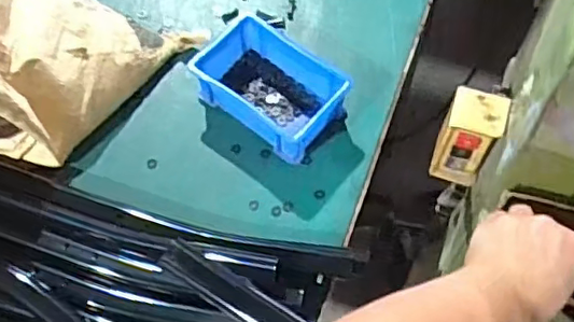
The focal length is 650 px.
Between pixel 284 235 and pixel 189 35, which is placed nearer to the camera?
pixel 284 235

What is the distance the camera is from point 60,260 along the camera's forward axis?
23.38 inches

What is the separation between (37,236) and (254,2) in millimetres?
366

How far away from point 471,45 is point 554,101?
1.49 metres

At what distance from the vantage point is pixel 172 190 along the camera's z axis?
2.166ft

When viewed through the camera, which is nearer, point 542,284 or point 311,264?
point 542,284

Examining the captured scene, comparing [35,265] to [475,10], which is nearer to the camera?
[35,265]

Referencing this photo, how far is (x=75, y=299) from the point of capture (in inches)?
22.92

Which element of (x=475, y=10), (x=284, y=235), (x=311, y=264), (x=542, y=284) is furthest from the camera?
(x=475, y=10)

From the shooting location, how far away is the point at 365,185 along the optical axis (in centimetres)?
65.7

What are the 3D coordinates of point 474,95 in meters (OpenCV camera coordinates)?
(0.174, -0.061, 0.602)

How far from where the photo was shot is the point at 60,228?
1.987ft

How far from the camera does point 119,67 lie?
2.263 ft

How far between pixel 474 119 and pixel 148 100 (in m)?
0.35

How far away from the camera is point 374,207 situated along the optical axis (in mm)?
1471

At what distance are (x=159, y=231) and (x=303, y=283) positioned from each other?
15.6 cm

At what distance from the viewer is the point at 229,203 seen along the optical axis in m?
0.65

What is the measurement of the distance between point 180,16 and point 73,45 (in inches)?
5.72

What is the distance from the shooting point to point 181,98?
0.70 m

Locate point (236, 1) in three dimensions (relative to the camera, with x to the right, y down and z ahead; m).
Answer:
(-0.061, -0.191, 0.775)

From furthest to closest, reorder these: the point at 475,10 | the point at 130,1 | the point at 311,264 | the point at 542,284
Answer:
the point at 475,10, the point at 130,1, the point at 311,264, the point at 542,284

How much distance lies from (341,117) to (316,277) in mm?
186

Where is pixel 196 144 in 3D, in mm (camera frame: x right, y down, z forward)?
(-96, -17, 684)
